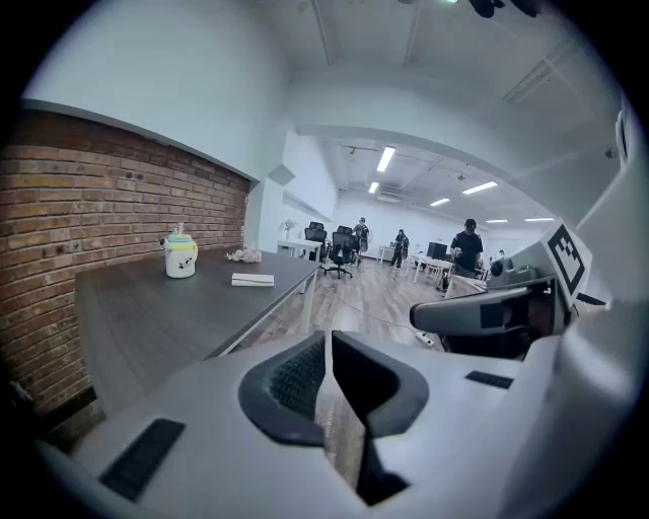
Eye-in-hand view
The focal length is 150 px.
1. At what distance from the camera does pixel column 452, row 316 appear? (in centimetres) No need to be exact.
10
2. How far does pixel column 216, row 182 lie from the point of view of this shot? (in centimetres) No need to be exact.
105
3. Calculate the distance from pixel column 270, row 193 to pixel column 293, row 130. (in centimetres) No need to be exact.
78
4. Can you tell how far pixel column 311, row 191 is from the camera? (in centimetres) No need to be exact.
311
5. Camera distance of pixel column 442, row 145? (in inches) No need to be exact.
46
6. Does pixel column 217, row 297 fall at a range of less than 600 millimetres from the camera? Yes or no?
yes
